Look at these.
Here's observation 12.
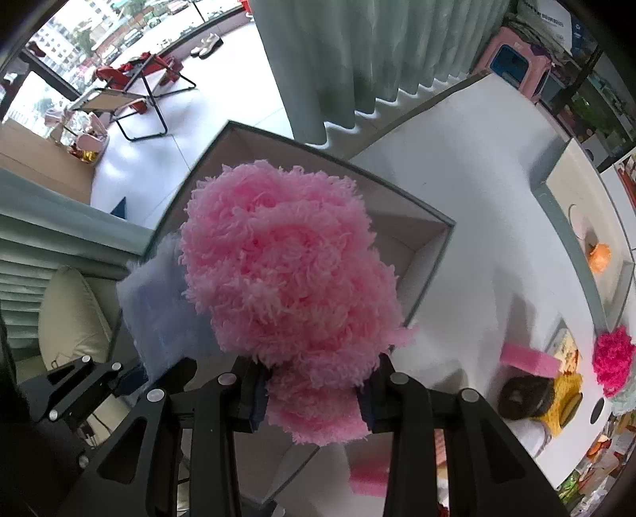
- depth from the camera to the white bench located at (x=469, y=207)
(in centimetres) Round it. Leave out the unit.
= 23
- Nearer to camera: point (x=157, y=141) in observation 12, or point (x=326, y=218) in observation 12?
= point (x=326, y=218) in observation 12
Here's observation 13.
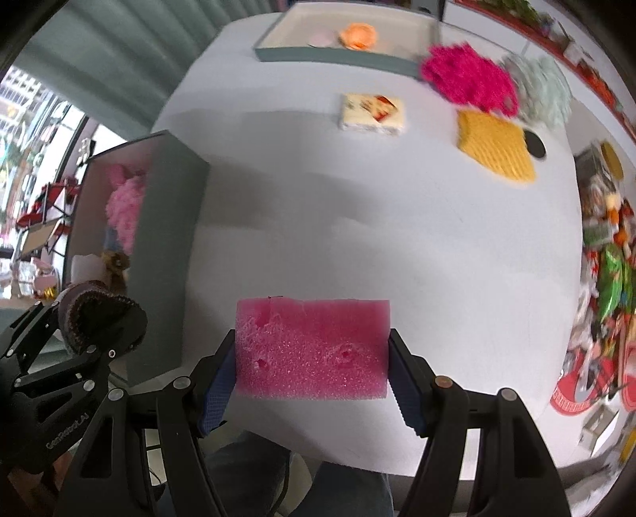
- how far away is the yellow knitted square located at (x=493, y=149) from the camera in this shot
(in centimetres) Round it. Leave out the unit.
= 22
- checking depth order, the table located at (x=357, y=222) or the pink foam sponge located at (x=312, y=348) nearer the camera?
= pink foam sponge
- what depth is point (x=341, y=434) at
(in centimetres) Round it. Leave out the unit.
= 24
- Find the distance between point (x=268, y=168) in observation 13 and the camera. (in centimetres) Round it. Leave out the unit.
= 27
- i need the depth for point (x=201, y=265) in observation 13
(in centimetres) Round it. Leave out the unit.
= 28
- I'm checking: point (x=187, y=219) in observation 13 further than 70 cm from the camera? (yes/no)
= no
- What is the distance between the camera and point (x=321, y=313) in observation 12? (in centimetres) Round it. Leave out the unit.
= 8
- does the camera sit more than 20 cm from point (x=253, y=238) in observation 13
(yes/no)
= yes
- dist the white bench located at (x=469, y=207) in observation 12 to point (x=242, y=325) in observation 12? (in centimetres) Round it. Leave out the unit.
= 26
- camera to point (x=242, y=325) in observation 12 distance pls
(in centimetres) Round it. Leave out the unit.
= 8
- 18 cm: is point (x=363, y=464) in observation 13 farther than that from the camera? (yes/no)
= yes
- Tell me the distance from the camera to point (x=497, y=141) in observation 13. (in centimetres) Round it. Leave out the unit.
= 22
